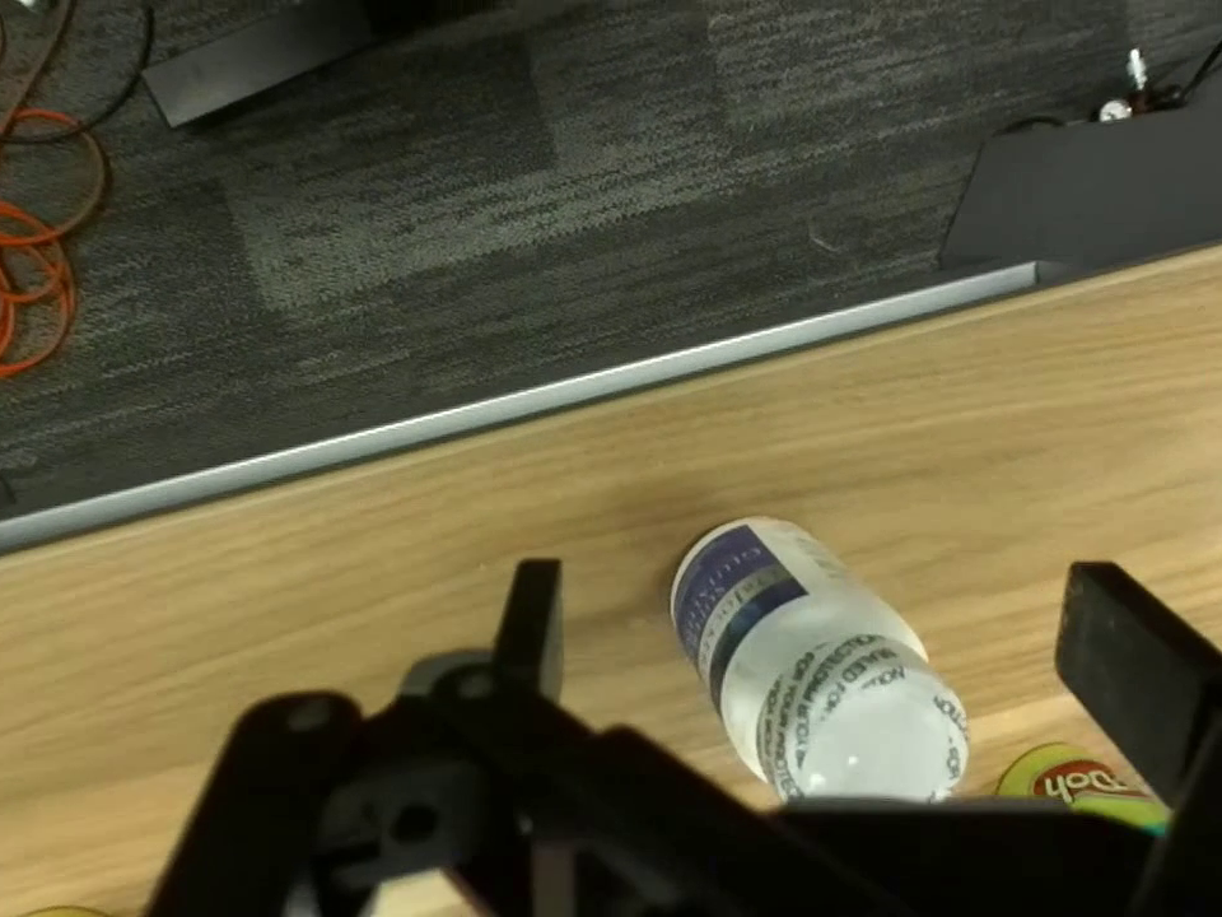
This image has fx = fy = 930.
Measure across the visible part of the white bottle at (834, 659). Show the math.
Actual span ~ 4.3 cm
Edges: (727, 728), (901, 617)
Apparent span = sqrt((901 - 727)**2 + (728 - 617)**2) = 206 px
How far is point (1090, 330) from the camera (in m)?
0.26
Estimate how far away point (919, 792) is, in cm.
18.2
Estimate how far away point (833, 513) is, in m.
0.26
